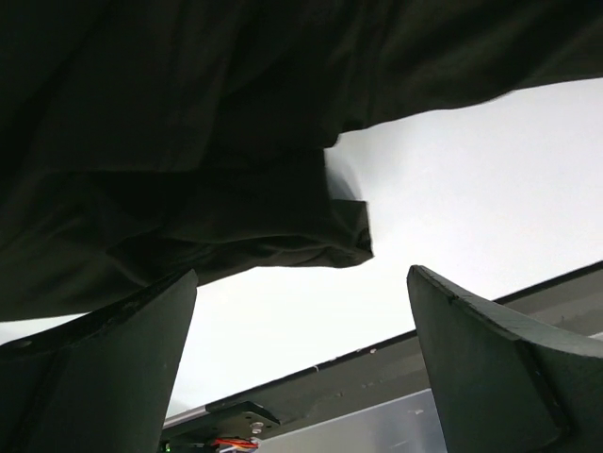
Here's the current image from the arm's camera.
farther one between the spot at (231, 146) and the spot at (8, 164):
The spot at (231, 146)
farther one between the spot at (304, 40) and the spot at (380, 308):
The spot at (380, 308)
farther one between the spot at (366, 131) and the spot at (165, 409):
The spot at (366, 131)
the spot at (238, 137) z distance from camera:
147 millimeters
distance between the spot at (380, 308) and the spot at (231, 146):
173 millimeters
